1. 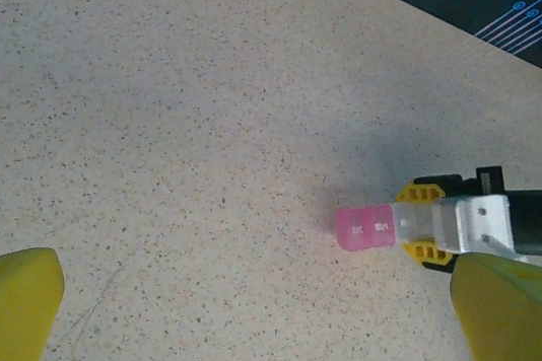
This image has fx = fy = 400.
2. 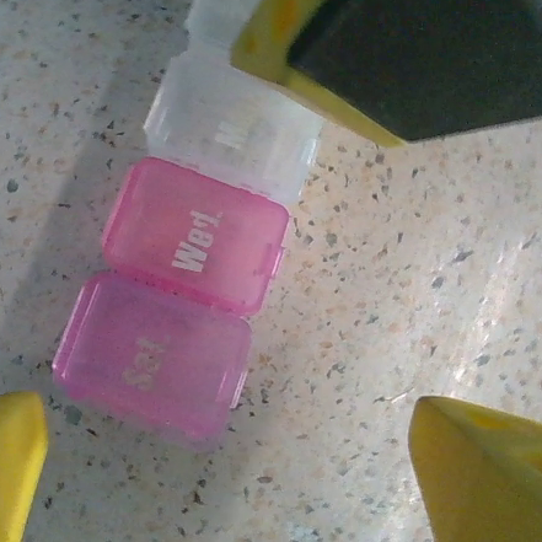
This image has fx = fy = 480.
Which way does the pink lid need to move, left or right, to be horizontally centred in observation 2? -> right
